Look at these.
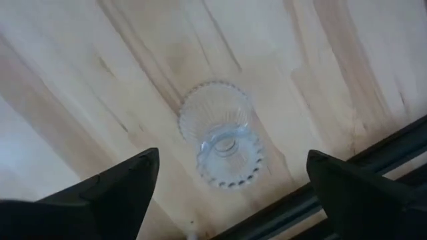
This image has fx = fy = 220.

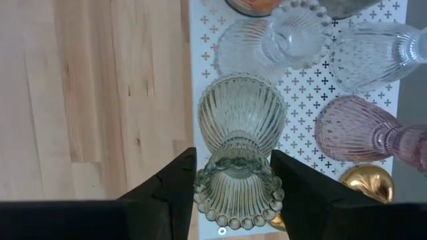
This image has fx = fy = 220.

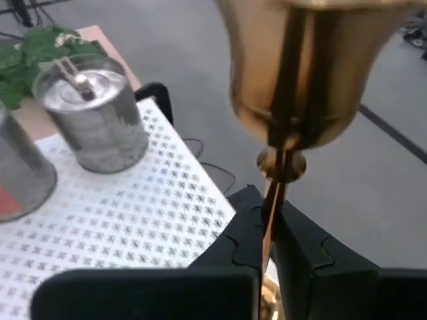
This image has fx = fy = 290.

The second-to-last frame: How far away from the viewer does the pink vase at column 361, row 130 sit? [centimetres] 19.3
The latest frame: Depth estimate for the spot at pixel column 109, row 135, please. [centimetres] 26.5
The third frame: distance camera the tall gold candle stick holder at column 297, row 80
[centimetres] 6.3
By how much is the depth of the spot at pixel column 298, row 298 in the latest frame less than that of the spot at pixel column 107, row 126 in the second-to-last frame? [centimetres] 26.2
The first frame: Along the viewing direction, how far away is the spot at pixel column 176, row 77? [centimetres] 18.1
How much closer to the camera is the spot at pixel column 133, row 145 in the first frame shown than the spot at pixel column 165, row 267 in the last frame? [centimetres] 5.9
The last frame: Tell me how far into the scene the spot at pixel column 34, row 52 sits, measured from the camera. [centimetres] 48.1
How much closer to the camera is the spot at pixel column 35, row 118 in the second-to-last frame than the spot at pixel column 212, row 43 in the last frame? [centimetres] 182.4
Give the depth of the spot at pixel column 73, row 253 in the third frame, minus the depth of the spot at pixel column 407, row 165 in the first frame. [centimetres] 4.6
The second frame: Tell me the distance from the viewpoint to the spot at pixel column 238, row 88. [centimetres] 13.1
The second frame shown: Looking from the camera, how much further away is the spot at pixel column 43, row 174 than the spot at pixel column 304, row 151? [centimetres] 9.6
